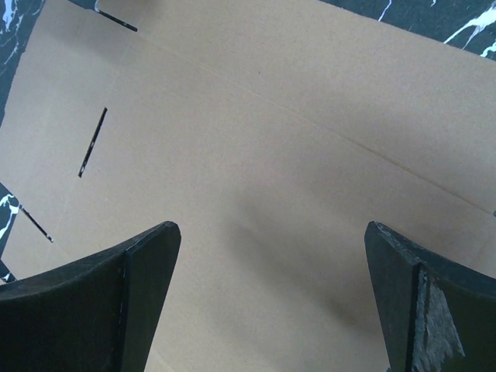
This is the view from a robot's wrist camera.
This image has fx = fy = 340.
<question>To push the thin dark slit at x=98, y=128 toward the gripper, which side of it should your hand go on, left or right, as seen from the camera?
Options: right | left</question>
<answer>left</answer>
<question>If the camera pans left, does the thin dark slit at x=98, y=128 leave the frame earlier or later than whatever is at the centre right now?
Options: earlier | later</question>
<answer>later</answer>
